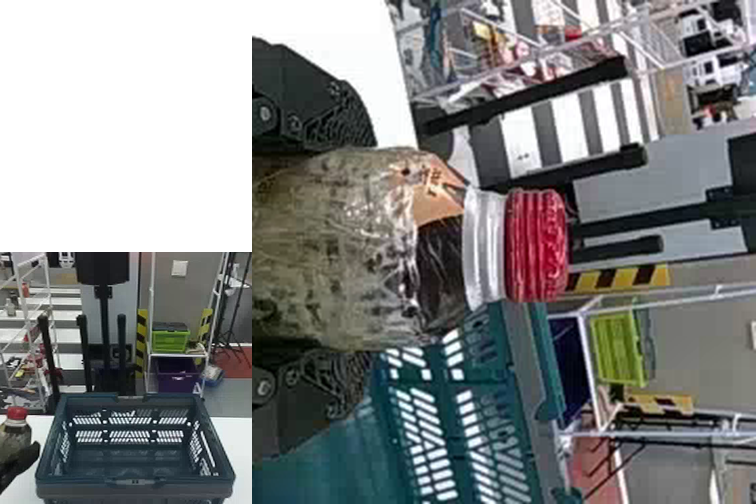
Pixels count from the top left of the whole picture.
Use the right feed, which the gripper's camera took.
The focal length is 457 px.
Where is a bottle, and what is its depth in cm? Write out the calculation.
Pixel: (337, 246)
Edge pixels: (363, 150), (363, 349)
Apparent span = 349 - 150 = 199 px
Actual span ~ 6.5 cm
Distance = focal length * actual span / apparent span = 457 * 6.5 / 199 = 14.9 cm
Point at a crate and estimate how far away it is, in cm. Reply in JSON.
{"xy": [452, 420], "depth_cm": 51.2}
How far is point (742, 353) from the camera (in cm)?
201.5
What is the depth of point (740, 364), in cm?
202.3
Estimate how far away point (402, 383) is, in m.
0.54
